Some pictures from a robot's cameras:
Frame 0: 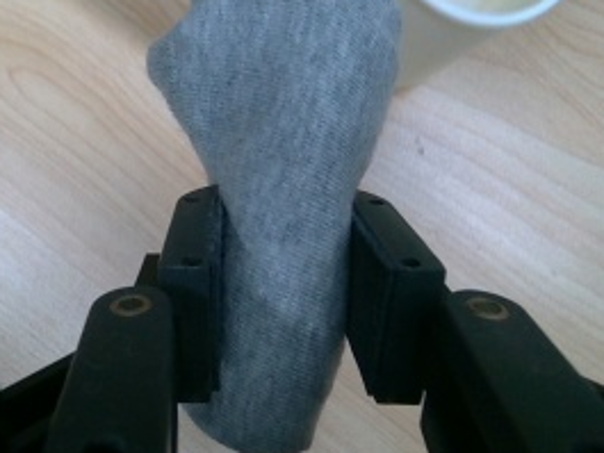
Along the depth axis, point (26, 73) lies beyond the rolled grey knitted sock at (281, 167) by 9.6 centimetres.
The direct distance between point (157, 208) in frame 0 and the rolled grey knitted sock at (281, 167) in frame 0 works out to 11.6 centimetres.
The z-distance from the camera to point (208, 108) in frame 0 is 9.2 centimetres.
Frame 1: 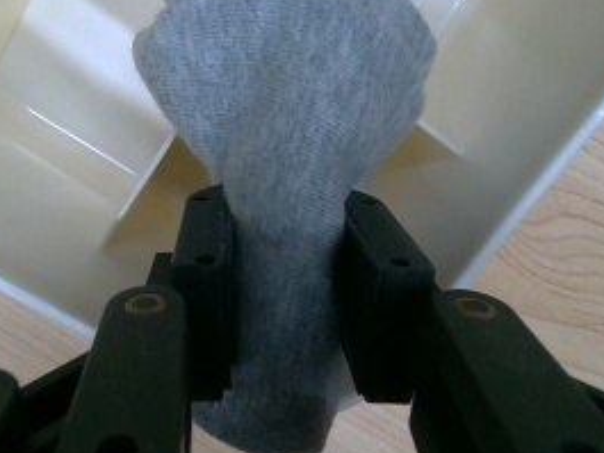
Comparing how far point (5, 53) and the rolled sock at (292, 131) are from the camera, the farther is point (5, 53).
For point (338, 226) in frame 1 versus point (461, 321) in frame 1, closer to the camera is point (461, 321) in frame 1.
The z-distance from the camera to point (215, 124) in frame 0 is 9.2 centimetres.
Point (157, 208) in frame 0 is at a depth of 19.1 centimetres.
